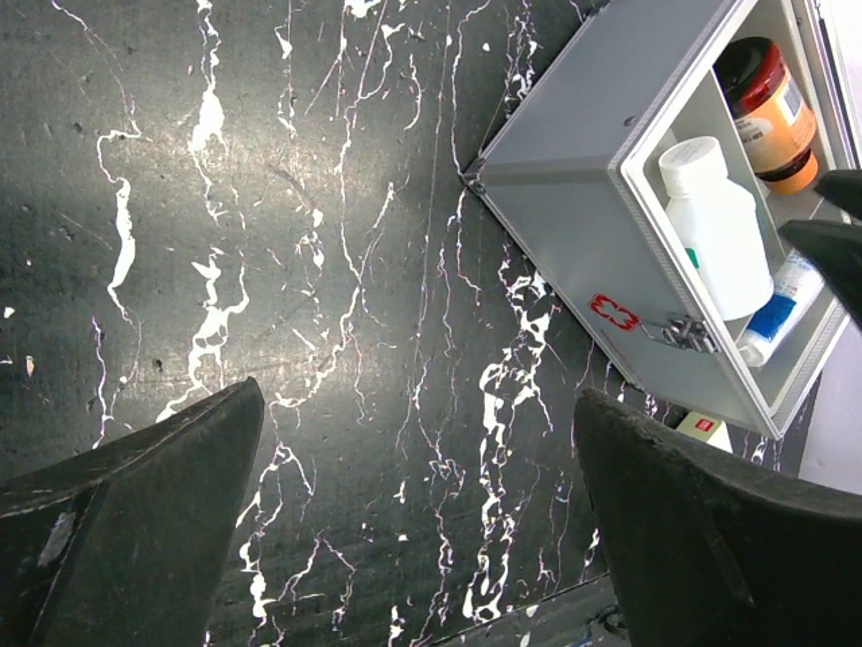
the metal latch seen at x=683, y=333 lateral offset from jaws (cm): right: 14.9
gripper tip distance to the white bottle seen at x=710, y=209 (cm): 20.9
